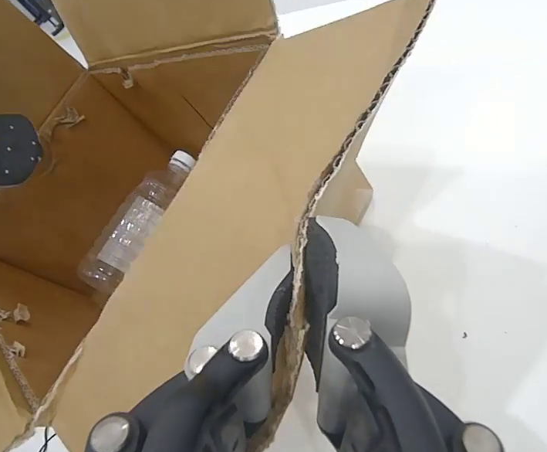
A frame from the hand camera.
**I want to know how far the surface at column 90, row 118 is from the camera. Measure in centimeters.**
Around 43.1 cm.

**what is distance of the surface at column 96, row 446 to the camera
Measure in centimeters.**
Close to 6.4 cm.

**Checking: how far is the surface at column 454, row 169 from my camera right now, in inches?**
I'd say 11.5 in.

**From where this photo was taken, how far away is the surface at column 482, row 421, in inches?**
It's roughly 7.9 in from the lens.

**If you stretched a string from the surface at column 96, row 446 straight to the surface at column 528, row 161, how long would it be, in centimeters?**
I'd say 30.7 cm.

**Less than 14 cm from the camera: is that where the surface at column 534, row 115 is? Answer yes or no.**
no

